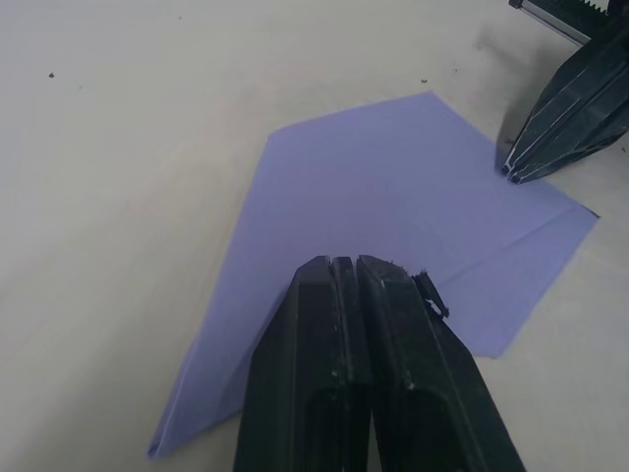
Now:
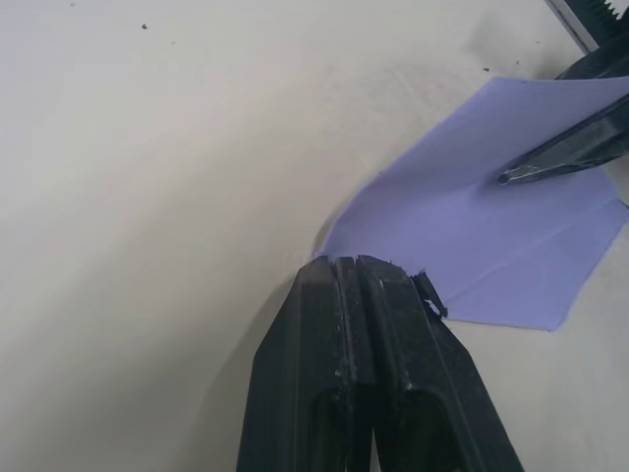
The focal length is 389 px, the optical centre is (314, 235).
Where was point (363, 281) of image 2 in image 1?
on the gripper
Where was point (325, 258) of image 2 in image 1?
on the gripper
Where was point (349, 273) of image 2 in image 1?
on the gripper
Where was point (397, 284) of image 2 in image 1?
on the gripper
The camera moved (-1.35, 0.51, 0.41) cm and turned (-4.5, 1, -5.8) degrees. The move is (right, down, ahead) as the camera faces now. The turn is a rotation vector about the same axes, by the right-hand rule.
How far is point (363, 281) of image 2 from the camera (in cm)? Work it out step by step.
In image 1: it moves with the camera, so can't triangulate
Depth ≈ 7.6 cm
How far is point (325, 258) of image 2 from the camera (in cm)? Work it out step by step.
In image 1: it moves with the camera, so can't triangulate
Depth ≈ 8.3 cm
